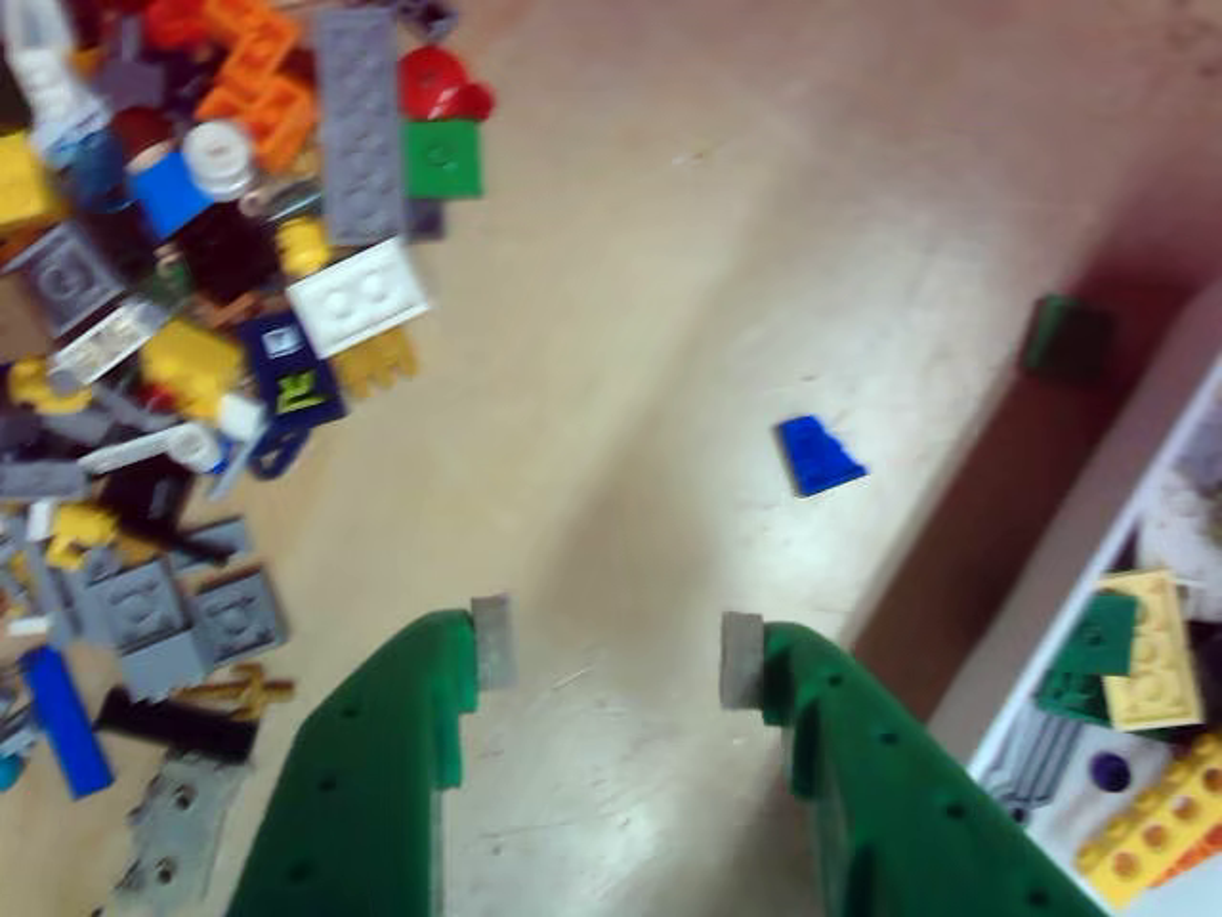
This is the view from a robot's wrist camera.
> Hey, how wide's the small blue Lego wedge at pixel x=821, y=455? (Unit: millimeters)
20 millimeters
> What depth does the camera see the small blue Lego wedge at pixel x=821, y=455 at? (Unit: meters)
0.215 meters
